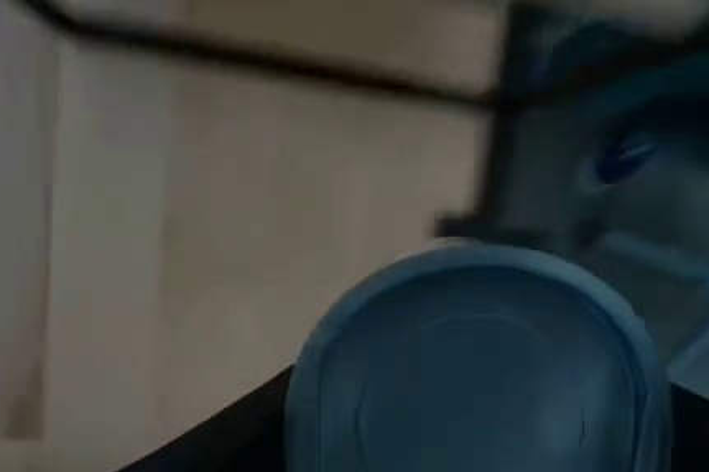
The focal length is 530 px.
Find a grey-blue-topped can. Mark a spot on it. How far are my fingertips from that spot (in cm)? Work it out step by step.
Where the fingertips would meet: pixel (474, 394), depth ≈ 11.0 cm
Grey-blue-topped can: pixel (469, 410), depth ≈ 9.0 cm
Forward = object depth - fingertip depth = 9.0 - 11.0 = -2.0 cm
Right of the fingertips ≈ -0.3 cm
Down from the fingertips ≈ -0.1 cm
Total distance = √(forward² + right² + down²) = √((-2.0)² + (-0.3)² + (-0.1)²) = 2.0 cm
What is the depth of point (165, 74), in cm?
22.7
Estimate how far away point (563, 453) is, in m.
0.090
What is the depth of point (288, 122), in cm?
24.5
